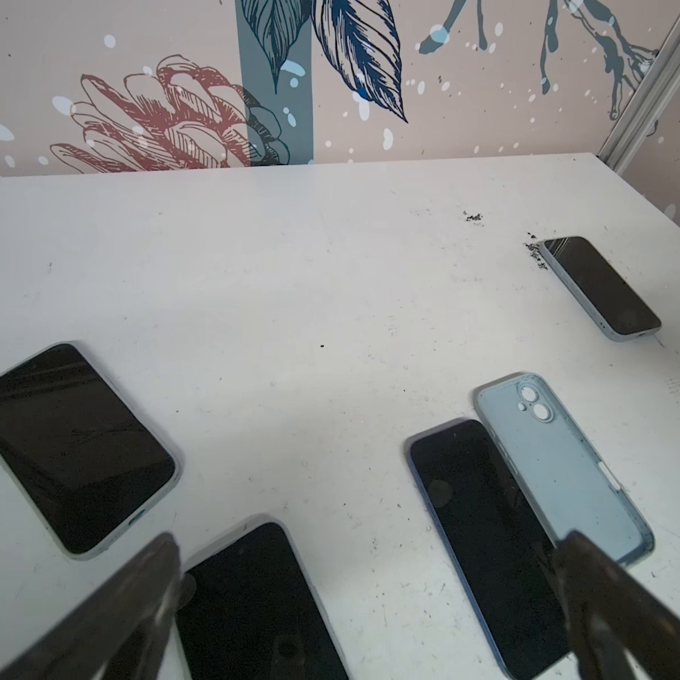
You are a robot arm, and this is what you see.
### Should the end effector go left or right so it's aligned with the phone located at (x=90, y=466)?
left

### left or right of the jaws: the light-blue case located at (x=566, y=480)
right

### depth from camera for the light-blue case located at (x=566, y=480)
31 centimetres

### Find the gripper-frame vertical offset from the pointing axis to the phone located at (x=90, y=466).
down by 10 centimetres

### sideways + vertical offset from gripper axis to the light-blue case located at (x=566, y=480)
right by 16 centimetres; down by 15 centimetres

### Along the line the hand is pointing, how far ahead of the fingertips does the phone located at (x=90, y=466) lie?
13 centimetres

